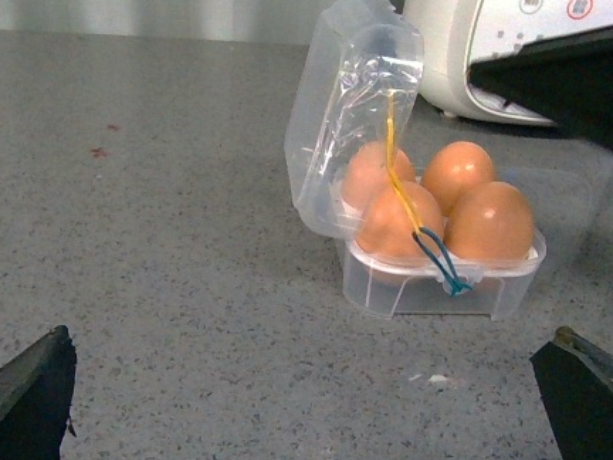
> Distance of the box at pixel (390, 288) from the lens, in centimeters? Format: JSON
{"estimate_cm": 27.4}
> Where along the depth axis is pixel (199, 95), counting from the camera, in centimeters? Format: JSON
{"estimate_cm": 54.7}
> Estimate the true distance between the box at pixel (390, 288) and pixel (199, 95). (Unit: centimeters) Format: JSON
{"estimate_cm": 34.8}
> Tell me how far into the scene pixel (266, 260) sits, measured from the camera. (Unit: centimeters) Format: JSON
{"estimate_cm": 31.5}
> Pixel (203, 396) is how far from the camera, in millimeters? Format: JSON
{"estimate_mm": 229}
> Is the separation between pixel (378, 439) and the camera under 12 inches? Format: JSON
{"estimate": true}
